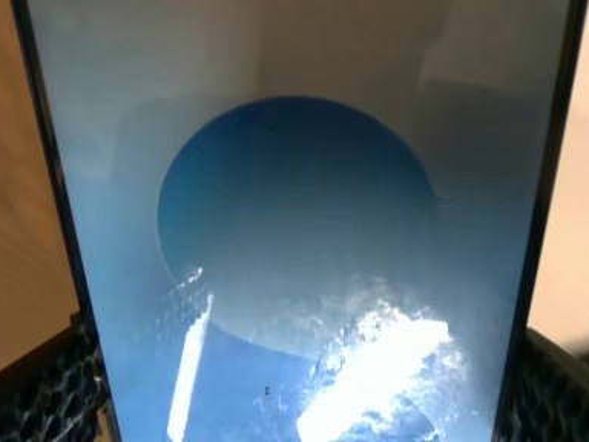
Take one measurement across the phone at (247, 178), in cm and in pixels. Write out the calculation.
True size ≈ 7.8 cm
Edge pixels: (51, 178), (552, 178)
Size in the image = 552 - 51 = 501 px
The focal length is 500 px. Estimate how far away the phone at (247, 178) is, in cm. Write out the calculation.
Depth = focal length × true size / size in the image = 500 × 7.8 / 501 = 7.8 cm
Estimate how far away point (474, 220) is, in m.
0.08
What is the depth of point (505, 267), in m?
0.08
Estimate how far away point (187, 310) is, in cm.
8.5
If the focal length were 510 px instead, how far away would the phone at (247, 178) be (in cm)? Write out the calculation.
Depth = focal length × true size / size in the image = 510 × 7.8 / 501 = 7.9 cm
